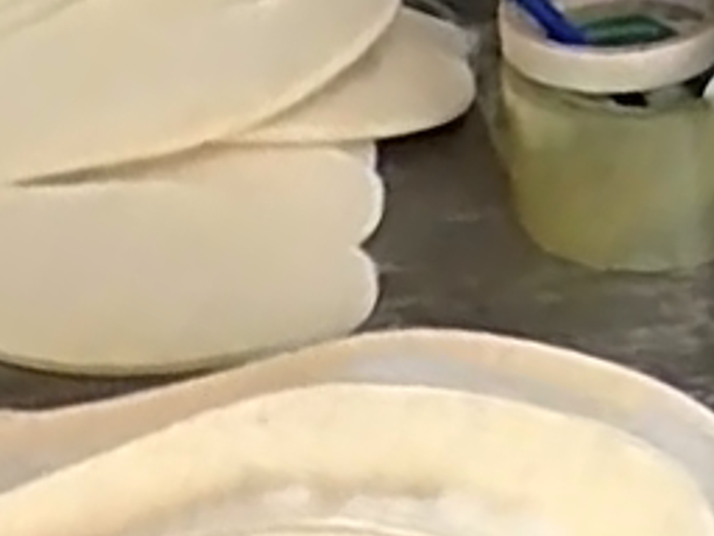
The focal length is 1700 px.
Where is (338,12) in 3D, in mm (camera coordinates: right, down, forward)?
(-6, -102, 693)

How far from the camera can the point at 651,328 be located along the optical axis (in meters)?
0.585

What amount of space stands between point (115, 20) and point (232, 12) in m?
0.050

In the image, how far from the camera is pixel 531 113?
24.77 inches

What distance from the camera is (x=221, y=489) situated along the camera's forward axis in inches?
16.72

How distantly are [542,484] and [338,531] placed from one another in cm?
5.0

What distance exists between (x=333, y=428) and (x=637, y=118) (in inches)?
9.28

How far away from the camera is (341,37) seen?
0.683 m

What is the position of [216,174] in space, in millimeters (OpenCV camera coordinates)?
(-53, -36, 671)

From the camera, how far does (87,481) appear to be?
17.06 inches

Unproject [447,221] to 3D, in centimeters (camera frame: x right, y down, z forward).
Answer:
(3.6, -1.8, 66.8)

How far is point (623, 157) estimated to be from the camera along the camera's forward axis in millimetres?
622

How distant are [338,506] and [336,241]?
0.246 metres

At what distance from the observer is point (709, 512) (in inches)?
15.83

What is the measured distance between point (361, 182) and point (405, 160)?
0.084 ft

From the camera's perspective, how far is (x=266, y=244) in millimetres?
649

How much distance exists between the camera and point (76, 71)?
721 millimetres
